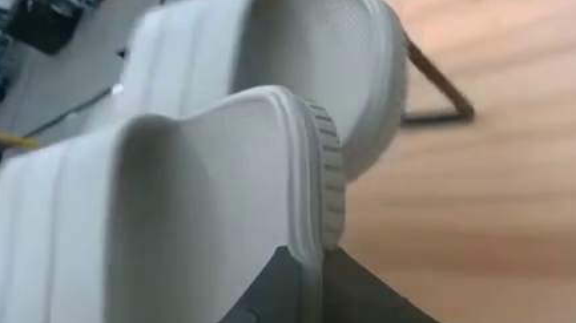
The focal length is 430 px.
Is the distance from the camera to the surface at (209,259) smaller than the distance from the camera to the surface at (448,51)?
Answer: yep
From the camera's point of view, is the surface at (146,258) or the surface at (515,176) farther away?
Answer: the surface at (515,176)
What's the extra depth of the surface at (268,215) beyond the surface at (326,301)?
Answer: 0.021 metres
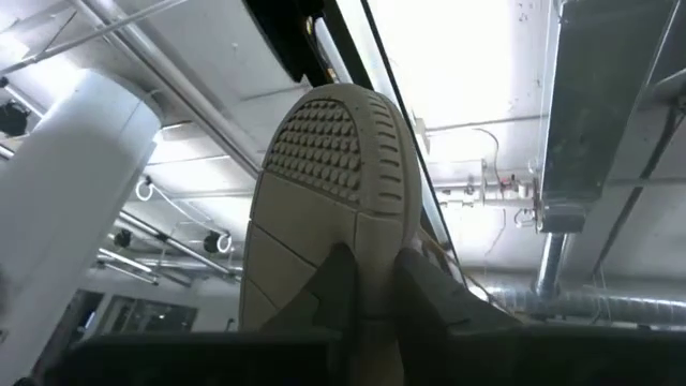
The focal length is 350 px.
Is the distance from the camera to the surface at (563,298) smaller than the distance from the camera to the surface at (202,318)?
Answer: yep
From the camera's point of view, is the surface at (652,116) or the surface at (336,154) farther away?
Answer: the surface at (652,116)
